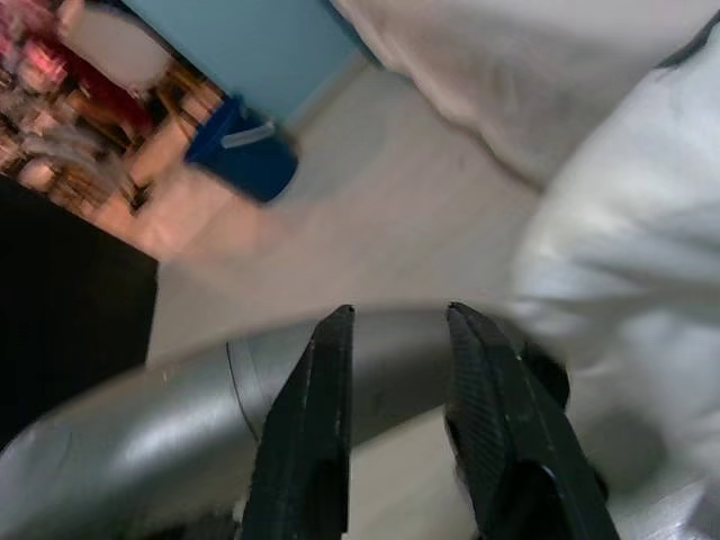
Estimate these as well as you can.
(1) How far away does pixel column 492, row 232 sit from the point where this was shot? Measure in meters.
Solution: Roughly 0.828 meters.
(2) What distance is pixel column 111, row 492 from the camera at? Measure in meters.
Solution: The depth is 0.225 meters.
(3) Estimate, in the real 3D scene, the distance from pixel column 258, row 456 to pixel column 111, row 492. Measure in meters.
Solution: They're about 0.204 meters apart.
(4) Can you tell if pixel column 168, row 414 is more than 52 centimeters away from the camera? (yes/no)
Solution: no
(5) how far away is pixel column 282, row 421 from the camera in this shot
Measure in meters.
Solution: Estimated at 0.075 meters.
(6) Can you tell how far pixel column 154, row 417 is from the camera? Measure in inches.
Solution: It's roughly 9.4 inches from the lens.
